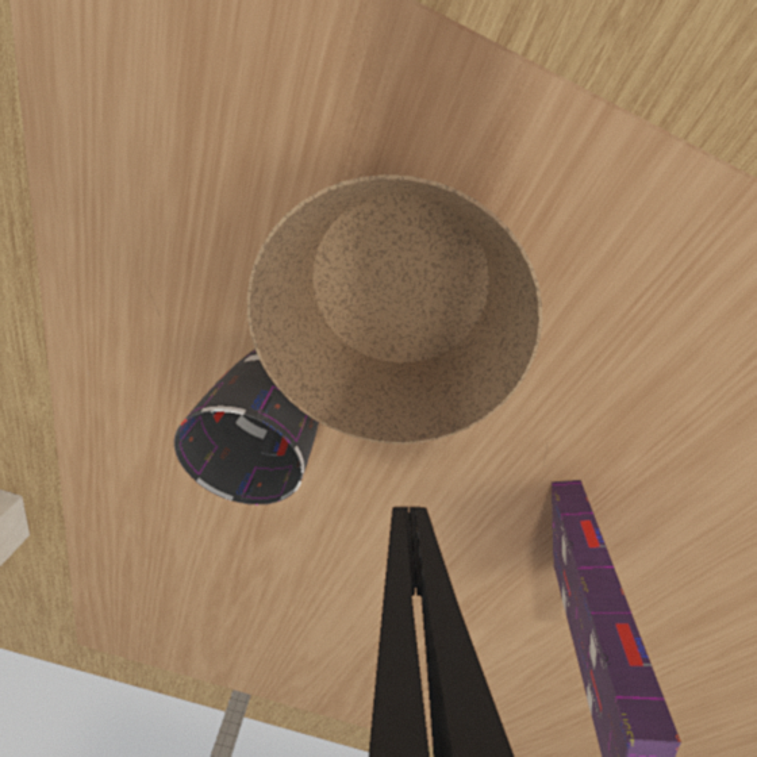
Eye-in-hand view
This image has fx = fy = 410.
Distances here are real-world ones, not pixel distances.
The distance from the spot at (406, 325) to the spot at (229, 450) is 17.4 centimetres.
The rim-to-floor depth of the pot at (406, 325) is 7.5 centimetres.
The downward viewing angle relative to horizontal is 55°.
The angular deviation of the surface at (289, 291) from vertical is 15°.
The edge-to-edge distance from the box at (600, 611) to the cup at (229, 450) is 23.0 centimetres.
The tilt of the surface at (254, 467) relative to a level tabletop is 87°.
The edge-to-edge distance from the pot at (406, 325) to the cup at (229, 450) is 0.5 centimetres.
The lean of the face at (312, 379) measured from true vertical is 14°.
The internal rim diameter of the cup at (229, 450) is 8.8 centimetres.
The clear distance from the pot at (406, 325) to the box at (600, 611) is 16.4 centimetres.
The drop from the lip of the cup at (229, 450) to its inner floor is 10.5 centimetres.
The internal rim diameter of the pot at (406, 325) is 16.6 centimetres.
